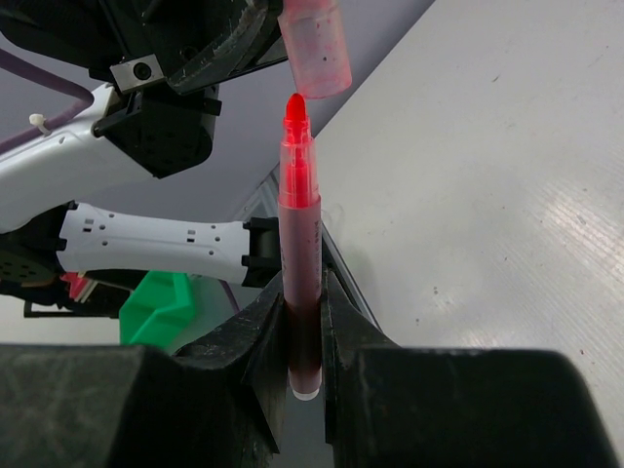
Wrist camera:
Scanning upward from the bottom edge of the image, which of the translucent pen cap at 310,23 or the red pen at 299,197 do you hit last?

the translucent pen cap

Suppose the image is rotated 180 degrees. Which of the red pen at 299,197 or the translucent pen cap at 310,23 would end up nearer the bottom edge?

the translucent pen cap

